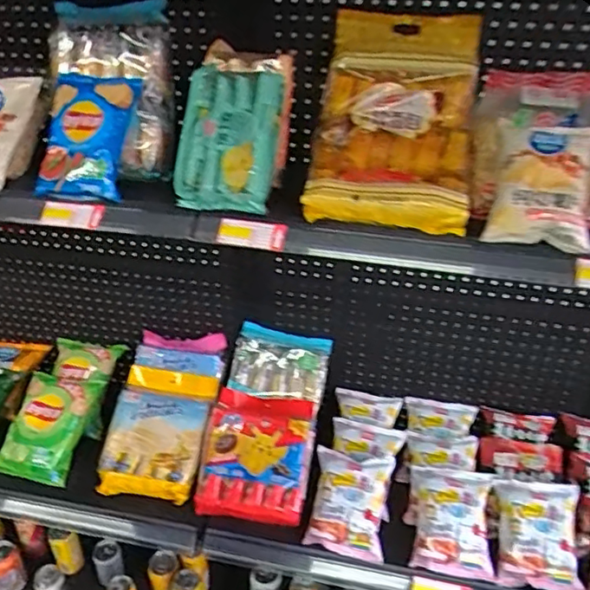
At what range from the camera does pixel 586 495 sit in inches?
40.29

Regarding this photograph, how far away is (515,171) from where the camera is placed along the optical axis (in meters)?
0.785

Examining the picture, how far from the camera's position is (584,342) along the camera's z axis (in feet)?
3.528

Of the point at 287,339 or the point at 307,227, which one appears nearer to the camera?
the point at 307,227

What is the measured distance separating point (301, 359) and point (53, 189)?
0.564 m

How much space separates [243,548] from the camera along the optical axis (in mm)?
1023

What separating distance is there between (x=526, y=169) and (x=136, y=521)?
870 millimetres

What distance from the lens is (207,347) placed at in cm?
121.9

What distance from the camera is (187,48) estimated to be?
931mm

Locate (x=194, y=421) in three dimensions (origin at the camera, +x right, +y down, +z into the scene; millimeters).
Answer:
(-189, 237, 1097)

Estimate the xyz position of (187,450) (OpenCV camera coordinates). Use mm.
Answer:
(-197, 284, 1071)

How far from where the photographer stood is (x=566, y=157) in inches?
30.07

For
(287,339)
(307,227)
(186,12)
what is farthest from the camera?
(287,339)

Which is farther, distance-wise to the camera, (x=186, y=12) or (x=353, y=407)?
(x=353, y=407)

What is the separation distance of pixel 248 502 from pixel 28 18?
2.935 feet

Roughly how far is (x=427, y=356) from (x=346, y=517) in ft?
1.150

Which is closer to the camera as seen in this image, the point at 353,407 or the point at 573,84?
the point at 573,84

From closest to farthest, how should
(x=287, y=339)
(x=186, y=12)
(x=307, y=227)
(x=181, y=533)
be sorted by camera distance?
(x=307, y=227) < (x=186, y=12) < (x=181, y=533) < (x=287, y=339)

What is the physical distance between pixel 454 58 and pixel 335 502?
2.407 ft

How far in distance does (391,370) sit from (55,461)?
0.674m

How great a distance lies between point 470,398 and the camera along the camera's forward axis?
46.61 inches

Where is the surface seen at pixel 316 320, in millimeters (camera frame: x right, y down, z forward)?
(43, 52, 1173)

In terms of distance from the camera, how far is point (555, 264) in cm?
74.9
